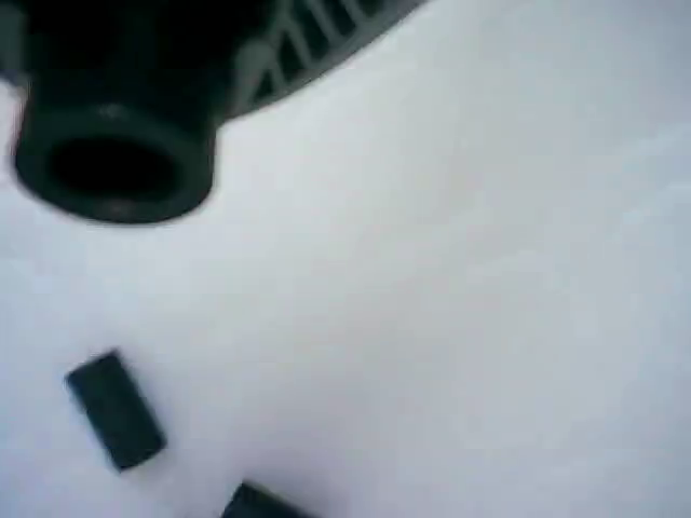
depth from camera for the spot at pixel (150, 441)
Approximately 27.9 centimetres.
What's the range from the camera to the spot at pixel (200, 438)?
Approximately 29.1 centimetres.
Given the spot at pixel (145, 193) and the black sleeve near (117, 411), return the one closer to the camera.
The spot at pixel (145, 193).
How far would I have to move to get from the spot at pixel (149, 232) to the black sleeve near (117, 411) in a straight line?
Approximately 11.0 centimetres.
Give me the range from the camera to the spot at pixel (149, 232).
Approximately 31.3 centimetres.
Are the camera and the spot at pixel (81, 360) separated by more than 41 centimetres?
No.
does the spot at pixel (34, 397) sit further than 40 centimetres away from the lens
No.
